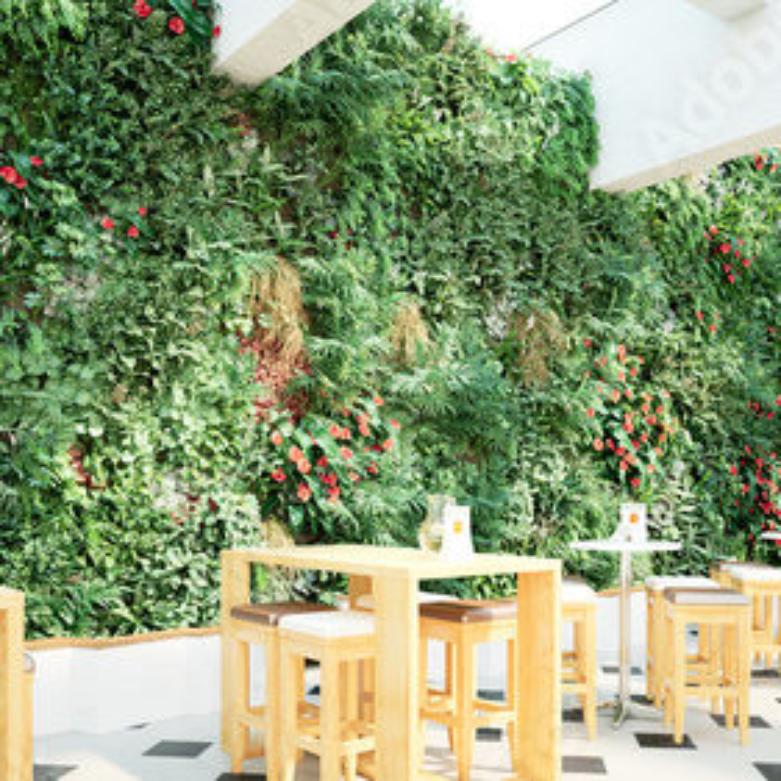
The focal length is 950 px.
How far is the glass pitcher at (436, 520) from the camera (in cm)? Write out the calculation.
Edge pixels: (441, 494), (428, 552)
Real span: about 18.9 cm
Span in pixels = sqrt((441 - 428)^2 + (552 - 494)^2) = 59 px
Depth = focal length * real span / span in pixels = 950 * 18.9 / 59 = 304.3 cm
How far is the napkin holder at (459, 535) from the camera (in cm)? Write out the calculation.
Edge pixels: (459, 505), (456, 559)
Real span: about 17.0 cm
Span in pixels = sqrt((459 - 456)^2 + (559 - 505)^2) = 54 px
Depth = focal length * real span / span in pixels = 950 * 17.0 / 54 = 299.1 cm
